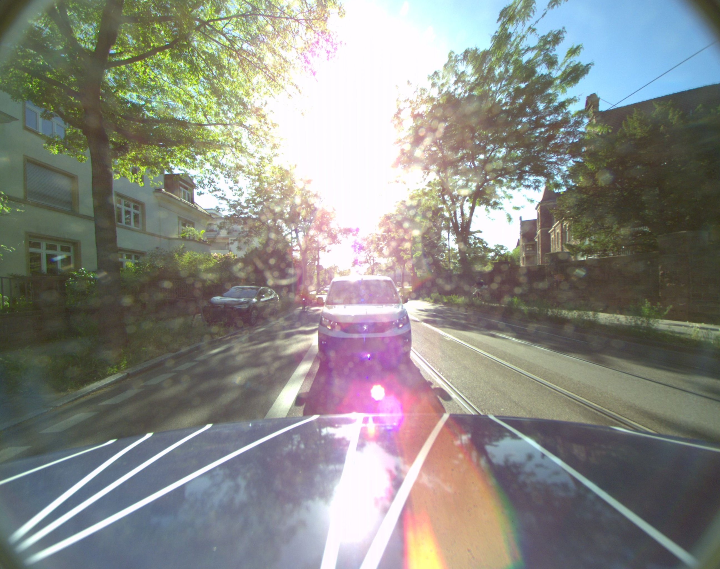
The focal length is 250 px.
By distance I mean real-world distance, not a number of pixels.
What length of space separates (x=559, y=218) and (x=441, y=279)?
45.7 feet

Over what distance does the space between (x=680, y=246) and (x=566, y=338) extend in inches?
186

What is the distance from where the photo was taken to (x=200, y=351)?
677 centimetres

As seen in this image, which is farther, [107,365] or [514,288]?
[514,288]

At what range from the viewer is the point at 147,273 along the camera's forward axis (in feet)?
36.1

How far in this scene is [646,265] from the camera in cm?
883

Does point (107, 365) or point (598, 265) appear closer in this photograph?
point (107, 365)

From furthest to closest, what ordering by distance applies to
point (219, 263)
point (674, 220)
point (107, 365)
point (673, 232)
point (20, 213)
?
point (219, 263) > point (674, 220) > point (673, 232) > point (20, 213) > point (107, 365)

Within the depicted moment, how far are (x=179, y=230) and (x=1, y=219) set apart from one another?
34.8 feet

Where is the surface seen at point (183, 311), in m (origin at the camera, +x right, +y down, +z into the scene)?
(-8.74, 1.19, 12.42)

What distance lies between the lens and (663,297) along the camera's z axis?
27.1ft

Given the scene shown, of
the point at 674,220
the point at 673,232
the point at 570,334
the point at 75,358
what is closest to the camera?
the point at 75,358

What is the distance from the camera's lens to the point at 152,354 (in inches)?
230

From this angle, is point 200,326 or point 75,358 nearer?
point 75,358

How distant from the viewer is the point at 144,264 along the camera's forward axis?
34.8ft

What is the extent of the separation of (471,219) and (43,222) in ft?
66.4

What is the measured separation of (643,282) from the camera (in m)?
8.95

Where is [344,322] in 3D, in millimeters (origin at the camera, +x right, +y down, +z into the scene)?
(-296, 621, 4485)

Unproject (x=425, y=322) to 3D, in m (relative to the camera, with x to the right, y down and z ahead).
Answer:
(2.73, 1.51, 10.81)

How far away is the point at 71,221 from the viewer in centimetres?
1210

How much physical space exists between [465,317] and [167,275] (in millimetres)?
13722

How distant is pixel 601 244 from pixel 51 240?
30.9 meters

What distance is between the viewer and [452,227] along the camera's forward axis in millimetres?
15598
